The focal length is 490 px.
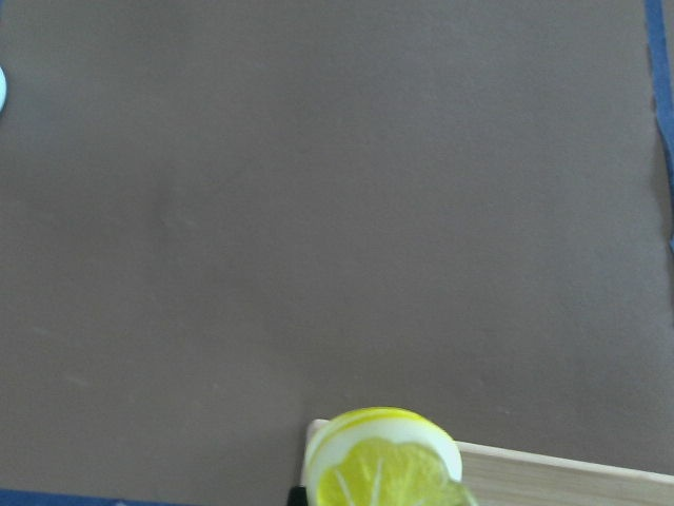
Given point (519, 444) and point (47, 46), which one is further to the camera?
point (47, 46)

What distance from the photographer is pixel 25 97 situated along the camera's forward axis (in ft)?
0.949

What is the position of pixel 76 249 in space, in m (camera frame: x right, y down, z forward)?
(-0.143, -0.001, 0.266)

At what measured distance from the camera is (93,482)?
0.238 m

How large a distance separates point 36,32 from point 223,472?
0.283 m

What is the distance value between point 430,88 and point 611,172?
10.7 centimetres

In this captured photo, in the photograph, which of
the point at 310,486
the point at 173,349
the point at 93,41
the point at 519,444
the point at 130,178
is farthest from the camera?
the point at 93,41

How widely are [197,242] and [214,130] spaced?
66mm

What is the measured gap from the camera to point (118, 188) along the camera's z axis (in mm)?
273

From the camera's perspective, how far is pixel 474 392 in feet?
0.778

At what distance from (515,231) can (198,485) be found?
0.666ft

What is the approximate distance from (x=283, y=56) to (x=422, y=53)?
0.081 metres

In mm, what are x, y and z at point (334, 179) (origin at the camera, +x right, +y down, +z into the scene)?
(-2, -39, 267)

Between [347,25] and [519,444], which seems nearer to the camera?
[519,444]

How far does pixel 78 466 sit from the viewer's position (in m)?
0.240

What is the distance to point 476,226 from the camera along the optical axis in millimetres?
256

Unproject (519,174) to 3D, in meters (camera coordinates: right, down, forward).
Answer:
(0.097, -0.041, 0.261)

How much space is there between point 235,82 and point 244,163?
0.168ft

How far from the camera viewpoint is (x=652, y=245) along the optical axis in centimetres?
24.9

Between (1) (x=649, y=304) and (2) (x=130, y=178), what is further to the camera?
(2) (x=130, y=178)

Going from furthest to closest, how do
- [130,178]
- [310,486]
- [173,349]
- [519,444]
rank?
[130,178] > [173,349] > [519,444] > [310,486]

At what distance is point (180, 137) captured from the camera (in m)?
0.277

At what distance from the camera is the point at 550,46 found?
27.7 centimetres
